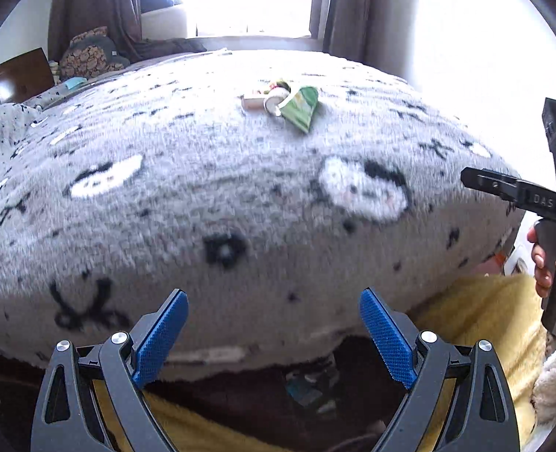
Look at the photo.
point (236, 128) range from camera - 23.7 cm
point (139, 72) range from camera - 68.0 cm
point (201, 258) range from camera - 14.1 cm
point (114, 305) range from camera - 12.3 cm
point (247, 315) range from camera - 15.4 cm
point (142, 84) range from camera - 47.7 cm
